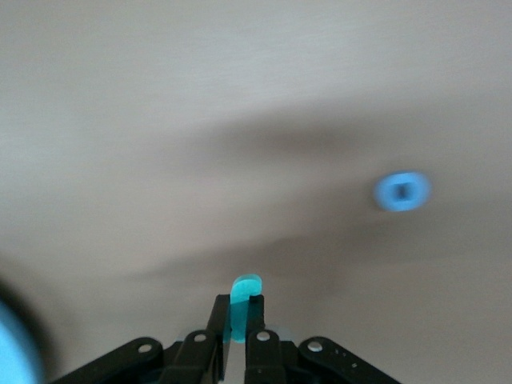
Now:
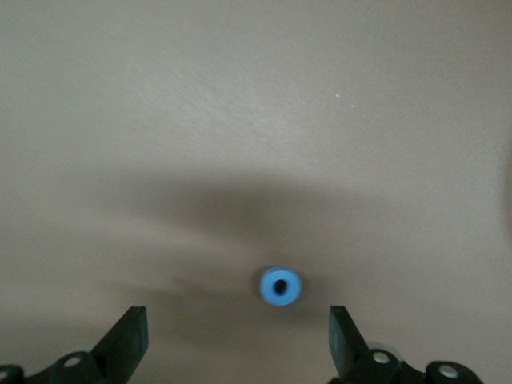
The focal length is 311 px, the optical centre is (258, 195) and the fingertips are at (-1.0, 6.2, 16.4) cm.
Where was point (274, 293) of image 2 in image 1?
[399, 199]
